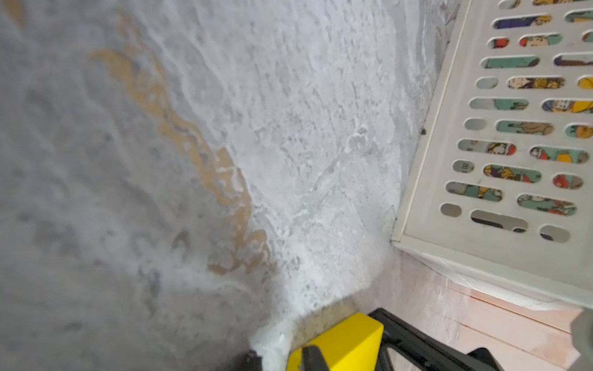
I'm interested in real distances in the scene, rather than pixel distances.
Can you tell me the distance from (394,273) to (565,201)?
0.096 m

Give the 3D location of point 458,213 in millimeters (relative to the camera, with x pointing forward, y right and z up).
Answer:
(170, 90, -15)

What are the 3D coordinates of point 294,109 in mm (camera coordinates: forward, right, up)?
(90, -1, 21)

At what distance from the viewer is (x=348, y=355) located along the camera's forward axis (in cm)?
12.2

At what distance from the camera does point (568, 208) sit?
0.146 metres

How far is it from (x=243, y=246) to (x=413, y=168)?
5.33 inches

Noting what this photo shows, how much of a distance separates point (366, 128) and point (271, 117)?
0.060 m

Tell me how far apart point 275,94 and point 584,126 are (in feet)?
0.526

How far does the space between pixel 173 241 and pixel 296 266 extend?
0.052 metres

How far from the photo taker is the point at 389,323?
0.531 feet

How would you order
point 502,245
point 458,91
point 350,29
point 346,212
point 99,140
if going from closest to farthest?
point 99,140, point 350,29, point 346,212, point 502,245, point 458,91

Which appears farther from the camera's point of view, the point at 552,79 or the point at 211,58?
the point at 552,79

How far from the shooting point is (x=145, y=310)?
6.3cm

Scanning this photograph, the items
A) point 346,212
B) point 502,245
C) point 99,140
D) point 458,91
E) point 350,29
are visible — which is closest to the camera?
point 99,140

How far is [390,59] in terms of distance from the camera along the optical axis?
136 millimetres

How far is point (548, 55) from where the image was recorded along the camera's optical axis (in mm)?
167

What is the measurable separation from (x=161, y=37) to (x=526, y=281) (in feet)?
0.565

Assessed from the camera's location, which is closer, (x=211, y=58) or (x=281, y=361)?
(x=211, y=58)

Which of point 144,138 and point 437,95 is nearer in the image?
point 144,138

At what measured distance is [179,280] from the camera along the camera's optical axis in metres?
0.068

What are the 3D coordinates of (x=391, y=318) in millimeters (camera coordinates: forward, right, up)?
(165, 52, -68)

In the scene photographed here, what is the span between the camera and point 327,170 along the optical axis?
111 millimetres

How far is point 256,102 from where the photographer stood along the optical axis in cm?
7.8
